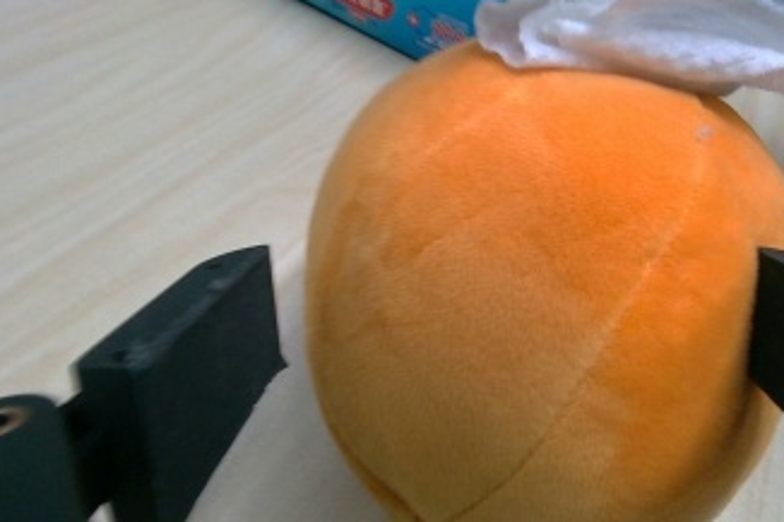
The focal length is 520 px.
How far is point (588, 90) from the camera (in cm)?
10.0
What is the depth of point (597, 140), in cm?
9.4
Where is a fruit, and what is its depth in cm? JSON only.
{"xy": [530, 294], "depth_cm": 8.7}
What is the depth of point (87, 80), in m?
0.246
